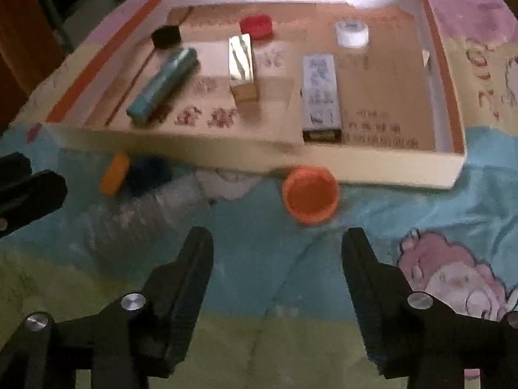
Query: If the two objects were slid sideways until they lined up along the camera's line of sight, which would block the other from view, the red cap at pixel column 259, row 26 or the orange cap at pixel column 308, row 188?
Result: The orange cap
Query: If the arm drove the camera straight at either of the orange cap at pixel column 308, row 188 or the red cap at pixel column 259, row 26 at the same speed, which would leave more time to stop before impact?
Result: The red cap
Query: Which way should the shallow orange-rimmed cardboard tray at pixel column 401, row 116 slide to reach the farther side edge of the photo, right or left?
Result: Left
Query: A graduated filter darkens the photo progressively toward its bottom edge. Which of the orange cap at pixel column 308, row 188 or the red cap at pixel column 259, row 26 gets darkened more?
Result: The orange cap
